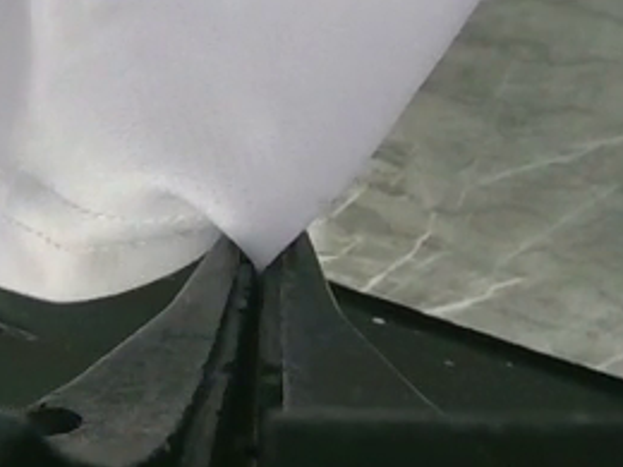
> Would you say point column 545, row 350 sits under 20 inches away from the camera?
Yep.
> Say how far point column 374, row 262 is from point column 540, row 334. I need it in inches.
Around 2.1 inches.
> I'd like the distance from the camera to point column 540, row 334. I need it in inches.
Around 11.2 inches.
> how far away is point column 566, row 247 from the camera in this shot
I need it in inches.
Around 10.2 inches.
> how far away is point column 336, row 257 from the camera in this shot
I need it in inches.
Around 11.0 inches.
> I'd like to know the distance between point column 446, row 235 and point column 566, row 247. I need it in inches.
Around 1.3 inches.
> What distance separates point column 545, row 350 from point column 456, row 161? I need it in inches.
Around 3.0 inches.
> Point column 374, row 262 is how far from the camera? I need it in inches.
Around 10.9 inches.
